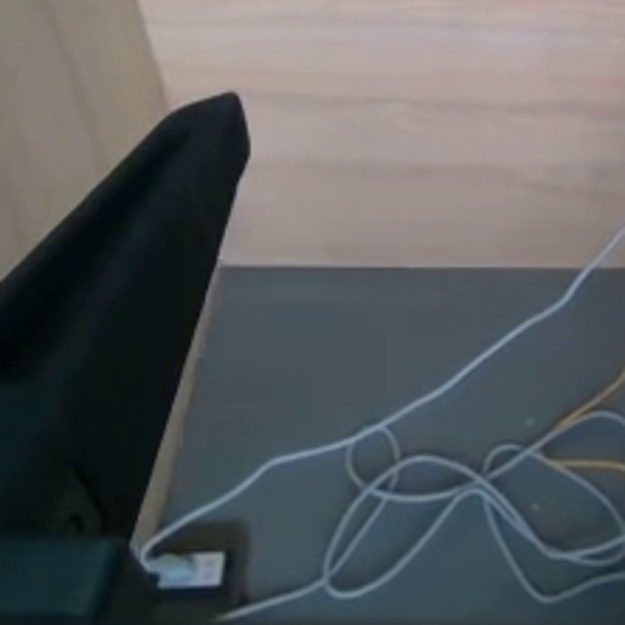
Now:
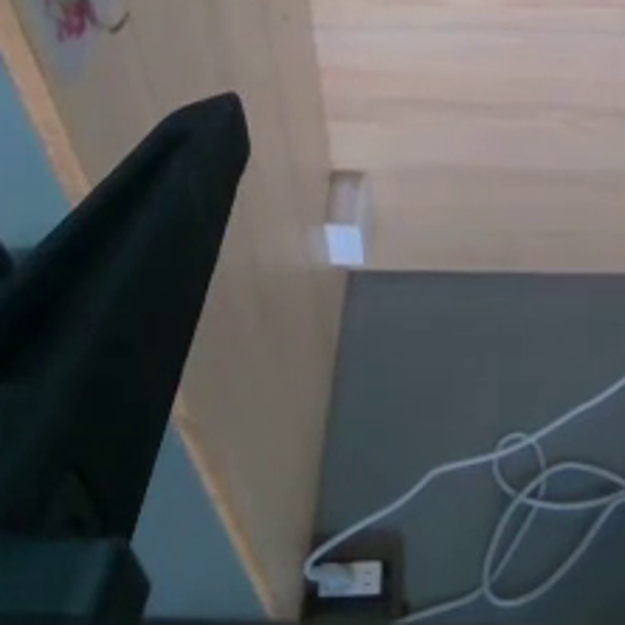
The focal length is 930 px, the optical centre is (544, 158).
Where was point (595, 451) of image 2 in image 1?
[449, 444]
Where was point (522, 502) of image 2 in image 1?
[370, 494]
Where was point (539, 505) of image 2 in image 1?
[387, 497]
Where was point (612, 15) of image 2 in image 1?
[435, 6]
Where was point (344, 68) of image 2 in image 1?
[180, 62]
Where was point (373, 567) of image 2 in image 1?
[215, 558]
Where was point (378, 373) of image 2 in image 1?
[240, 365]
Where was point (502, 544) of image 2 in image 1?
[346, 534]
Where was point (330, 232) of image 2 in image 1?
hidden
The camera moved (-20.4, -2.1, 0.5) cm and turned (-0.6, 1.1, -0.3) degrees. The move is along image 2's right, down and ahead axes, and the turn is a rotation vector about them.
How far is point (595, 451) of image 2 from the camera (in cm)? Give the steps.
Match in image 1: (449, 444)
Lens distortion: small
With the camera's turn undone = (449, 444) rotated by (0.6, -1.1, 0.3) degrees = (430, 433)
Disparity in x = 430 - 595 = -165 px
Pixels from centre = 430 - 544 = -114 px
Depth = (focal length * move right - pixels from centre * move ahead) / disparity = (930 * (-20.4) - (-114) * 0.5) / (-165) = (-18972 - (-57)) / (-165) = -18915 / (-165) = 114.6 cm
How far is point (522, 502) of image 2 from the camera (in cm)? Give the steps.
Match in image 1: (370, 494)
Lens distortion: small
With the camera's turn undone = (370, 494) rotated by (0.6, -1.1, 0.3) degrees = (350, 483)
Disparity in x = 350 - 522 = -172 px
Pixels from centre = 350 - 544 = -194 px
Depth = (focal length * move right - pixels from centre * move ahead) / disparity = (930 * (-20.4) - (-194) * 0.5) / (-172) = (-18972 - (-97)) / (-172) = -18875 / (-172) = 109.7 cm
